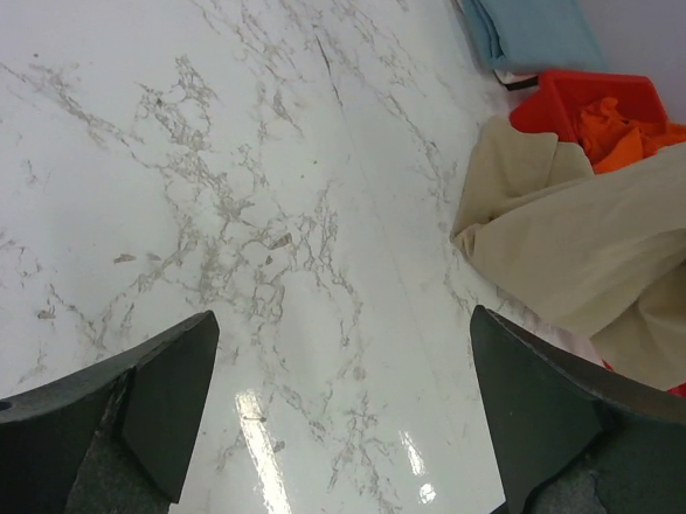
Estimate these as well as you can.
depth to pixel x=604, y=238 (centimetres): 37.8
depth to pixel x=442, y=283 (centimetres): 48.2
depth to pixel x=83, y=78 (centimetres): 36.0
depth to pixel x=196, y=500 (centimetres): 31.3
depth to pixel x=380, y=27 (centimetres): 55.1
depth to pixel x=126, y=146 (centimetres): 36.1
